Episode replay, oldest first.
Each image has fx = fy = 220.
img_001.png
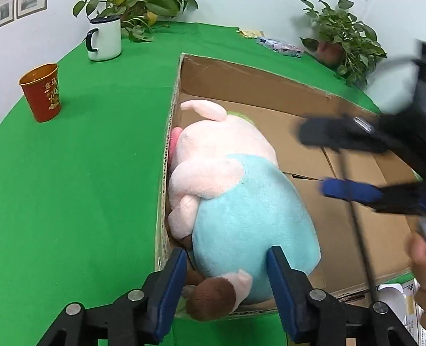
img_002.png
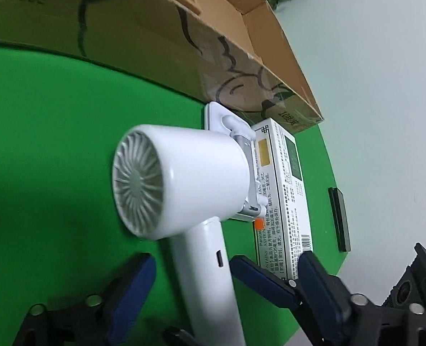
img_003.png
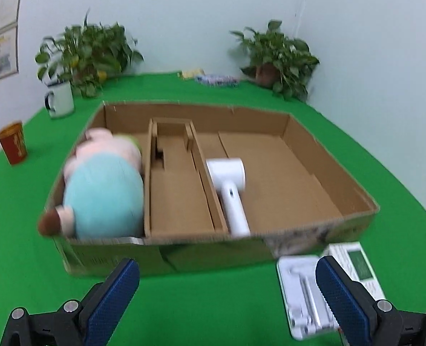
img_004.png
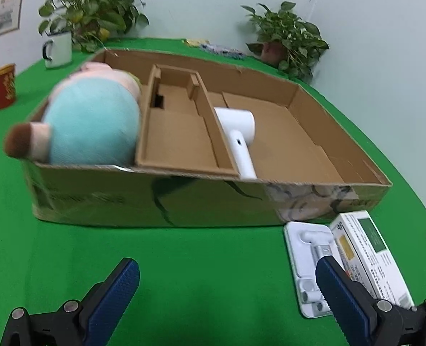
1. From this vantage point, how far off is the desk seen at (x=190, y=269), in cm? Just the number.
17.9
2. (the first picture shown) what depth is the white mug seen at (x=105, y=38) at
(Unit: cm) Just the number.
42.6
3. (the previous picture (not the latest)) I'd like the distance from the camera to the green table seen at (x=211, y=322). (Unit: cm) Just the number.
20.9
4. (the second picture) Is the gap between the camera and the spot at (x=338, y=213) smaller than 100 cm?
Yes
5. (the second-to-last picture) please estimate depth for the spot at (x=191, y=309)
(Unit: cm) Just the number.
21.9
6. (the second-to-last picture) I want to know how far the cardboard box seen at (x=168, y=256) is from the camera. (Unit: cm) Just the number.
22.4
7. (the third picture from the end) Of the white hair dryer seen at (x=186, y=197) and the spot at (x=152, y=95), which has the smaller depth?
white hair dryer seen at (x=186, y=197)
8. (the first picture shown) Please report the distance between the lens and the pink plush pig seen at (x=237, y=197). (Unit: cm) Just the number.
13.0
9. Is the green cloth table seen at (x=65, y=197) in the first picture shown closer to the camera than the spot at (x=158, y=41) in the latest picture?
Yes
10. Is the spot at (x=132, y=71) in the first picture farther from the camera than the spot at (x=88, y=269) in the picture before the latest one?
Yes
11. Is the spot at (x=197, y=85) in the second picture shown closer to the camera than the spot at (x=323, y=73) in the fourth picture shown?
Yes
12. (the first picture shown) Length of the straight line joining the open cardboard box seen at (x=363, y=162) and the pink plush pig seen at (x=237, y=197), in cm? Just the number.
35.6
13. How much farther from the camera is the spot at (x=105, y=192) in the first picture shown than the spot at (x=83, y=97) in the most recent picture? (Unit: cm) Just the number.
6.2
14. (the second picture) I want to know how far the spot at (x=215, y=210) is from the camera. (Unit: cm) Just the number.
12.0
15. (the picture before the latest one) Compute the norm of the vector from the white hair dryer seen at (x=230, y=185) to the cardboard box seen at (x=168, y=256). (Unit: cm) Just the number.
14.6
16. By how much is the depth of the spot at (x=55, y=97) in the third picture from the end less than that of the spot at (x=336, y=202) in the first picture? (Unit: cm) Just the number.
16.8
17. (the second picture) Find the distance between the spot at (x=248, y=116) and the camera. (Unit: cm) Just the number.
24.2
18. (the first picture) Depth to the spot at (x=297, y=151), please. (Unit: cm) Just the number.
31.8
